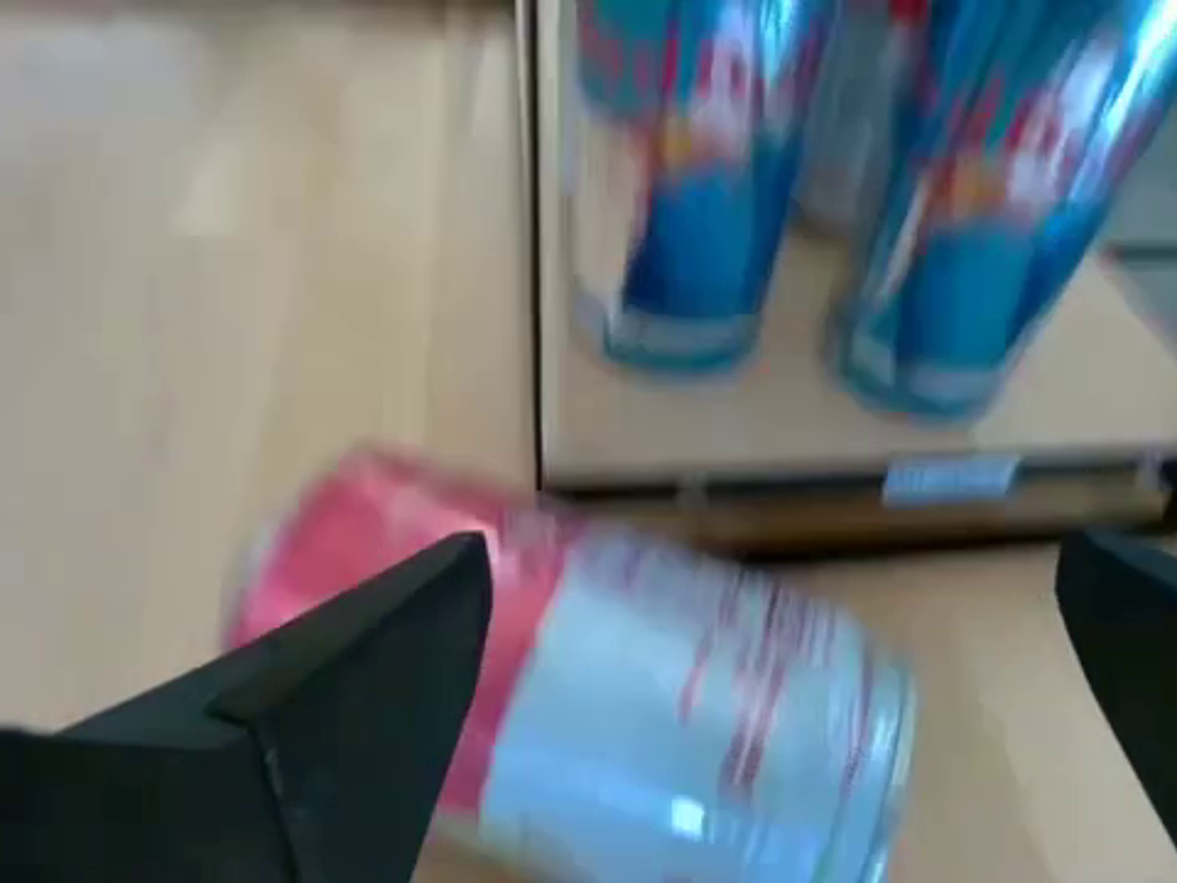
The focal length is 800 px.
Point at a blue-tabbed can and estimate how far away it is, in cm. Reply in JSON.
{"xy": [1048, 82], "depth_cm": 14.0}
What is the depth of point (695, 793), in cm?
13.0
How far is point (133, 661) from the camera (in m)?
0.19
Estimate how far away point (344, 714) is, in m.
0.07
